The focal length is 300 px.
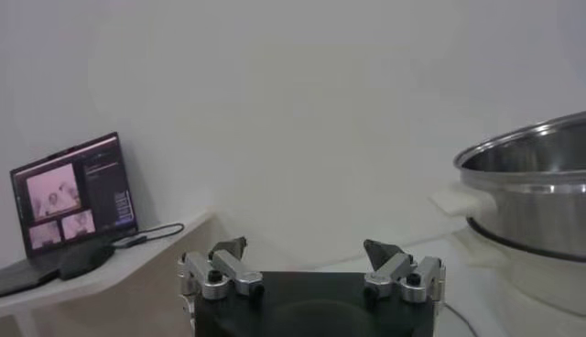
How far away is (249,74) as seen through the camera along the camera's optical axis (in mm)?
689

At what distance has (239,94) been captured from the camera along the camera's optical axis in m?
0.70

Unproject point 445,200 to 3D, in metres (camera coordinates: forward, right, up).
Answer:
(0.331, 0.167, -0.033)

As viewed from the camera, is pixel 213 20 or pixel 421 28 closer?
pixel 421 28

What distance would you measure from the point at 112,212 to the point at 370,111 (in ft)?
2.17

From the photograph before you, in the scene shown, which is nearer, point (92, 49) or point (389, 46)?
point (389, 46)

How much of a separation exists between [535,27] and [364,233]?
523 mm

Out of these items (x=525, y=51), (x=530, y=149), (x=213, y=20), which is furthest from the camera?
(x=213, y=20)

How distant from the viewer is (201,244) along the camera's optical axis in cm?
76.3

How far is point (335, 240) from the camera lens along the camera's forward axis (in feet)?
2.31

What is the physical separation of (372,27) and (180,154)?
52.8cm

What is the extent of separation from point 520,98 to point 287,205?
527mm

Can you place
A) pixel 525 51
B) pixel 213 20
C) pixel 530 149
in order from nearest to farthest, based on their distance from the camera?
pixel 530 149
pixel 525 51
pixel 213 20

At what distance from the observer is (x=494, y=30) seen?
0.58 meters

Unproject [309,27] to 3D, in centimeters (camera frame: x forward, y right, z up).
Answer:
(65.2, 3.4, 31.0)

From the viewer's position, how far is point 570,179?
0.740 ft

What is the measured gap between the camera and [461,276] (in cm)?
52.0

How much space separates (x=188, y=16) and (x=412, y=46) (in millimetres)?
508

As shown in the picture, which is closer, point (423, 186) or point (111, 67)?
point (423, 186)

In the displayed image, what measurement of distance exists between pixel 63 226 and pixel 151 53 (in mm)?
494

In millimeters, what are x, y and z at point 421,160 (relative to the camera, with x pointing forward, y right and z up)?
(648, 274, 20)

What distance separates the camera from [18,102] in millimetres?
799

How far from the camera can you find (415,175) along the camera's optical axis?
0.66m
